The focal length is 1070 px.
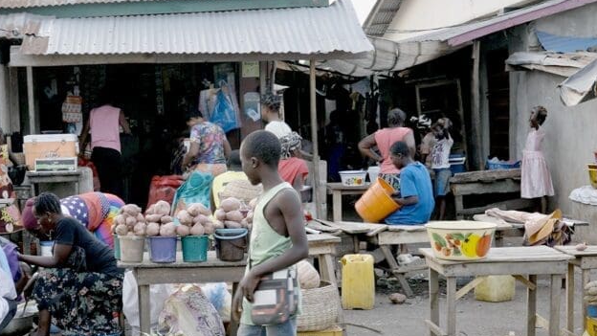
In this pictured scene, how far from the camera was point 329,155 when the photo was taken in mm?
17323

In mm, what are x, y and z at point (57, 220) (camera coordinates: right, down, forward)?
(-1793, 391, 7876)

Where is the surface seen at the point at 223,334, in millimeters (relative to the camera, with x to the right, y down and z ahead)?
(-561, 1244, 7965)

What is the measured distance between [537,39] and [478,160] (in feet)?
8.03

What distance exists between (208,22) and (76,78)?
2.08 metres

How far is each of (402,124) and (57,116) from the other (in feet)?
16.2

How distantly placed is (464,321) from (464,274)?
1.78 metres

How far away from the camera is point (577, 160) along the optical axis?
1468 centimetres

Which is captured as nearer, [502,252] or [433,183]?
[502,252]

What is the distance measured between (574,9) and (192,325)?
10.6 metres

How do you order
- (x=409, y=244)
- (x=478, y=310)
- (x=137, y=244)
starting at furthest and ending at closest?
(x=409, y=244) → (x=478, y=310) → (x=137, y=244)

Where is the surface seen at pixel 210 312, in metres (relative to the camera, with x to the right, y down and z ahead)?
(-0.65, 1.06, 7.81)

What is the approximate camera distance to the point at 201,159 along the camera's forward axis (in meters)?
13.4

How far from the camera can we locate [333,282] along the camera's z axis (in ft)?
25.8

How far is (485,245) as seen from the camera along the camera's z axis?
24.5ft

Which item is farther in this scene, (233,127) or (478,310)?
(233,127)

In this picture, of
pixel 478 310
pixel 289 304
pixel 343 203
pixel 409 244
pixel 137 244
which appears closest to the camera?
pixel 289 304

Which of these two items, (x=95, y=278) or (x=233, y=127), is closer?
(x=95, y=278)

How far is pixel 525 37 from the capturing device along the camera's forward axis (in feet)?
55.9

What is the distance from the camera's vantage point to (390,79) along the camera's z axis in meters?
21.6

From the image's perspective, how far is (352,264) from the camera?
10.0 metres

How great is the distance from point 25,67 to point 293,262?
10.4m

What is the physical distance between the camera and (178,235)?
7408 mm
